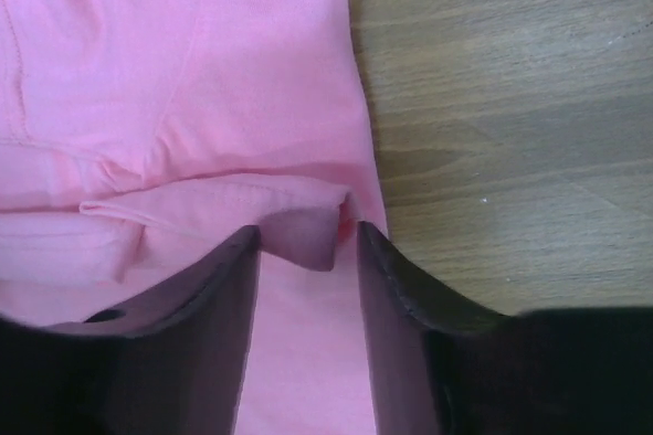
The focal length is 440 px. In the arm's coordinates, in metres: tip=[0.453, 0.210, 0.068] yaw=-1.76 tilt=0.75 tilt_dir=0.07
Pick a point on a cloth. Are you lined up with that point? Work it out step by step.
Cloth: at (164, 99)
Going straight down, the gripper lands at: (316, 224)
Gap right in the image ≈ -0.064 m
Gap up in the image ≈ 0.047 m
Image right, in the arm's axes = (cos(yaw), sin(yaw)) = (cos(-1.76), sin(-1.76)) = (-0.188, -0.982)
Image up, in the arm's axes = (-sin(yaw), cos(yaw)) = (0.982, -0.188)
Move = gap right × image right + gap up × image up = -0.064 × (-0.188, -0.982) + 0.047 × (0.982, -0.188) = (0.058, 0.054) m
Target = tip + move = (0.453, 0.210) + (0.058, 0.054) = (0.511, 0.264) m
Distance to move = √(0.058² + 0.054²) = 0.079 m
Lined up (within 0.02 m)? 0.079 ≥ 0.02, so no
